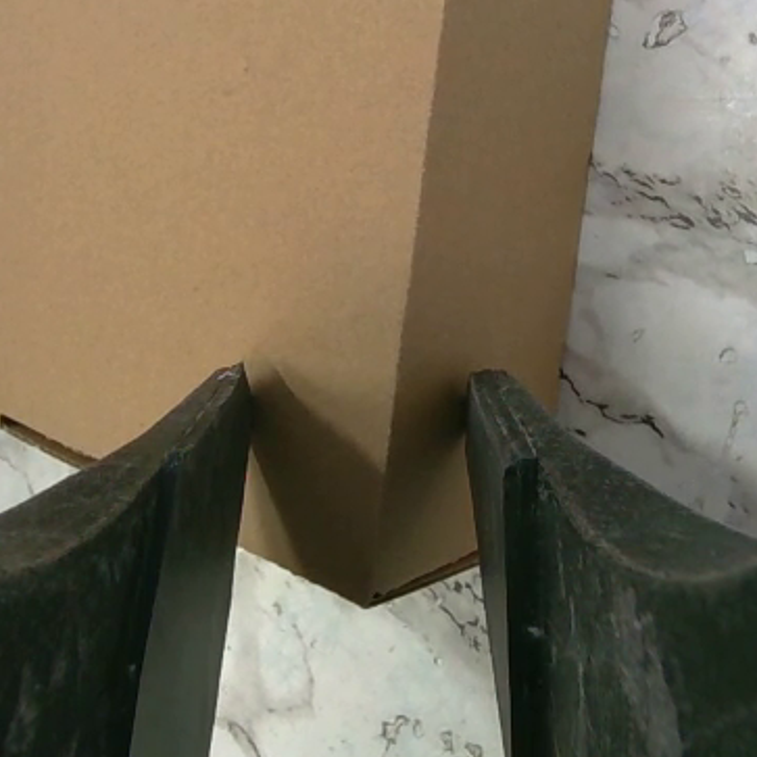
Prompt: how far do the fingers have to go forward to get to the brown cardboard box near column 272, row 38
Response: 4.8 centimetres

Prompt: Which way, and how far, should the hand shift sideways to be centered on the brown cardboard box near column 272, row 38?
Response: left by 1.5 centimetres

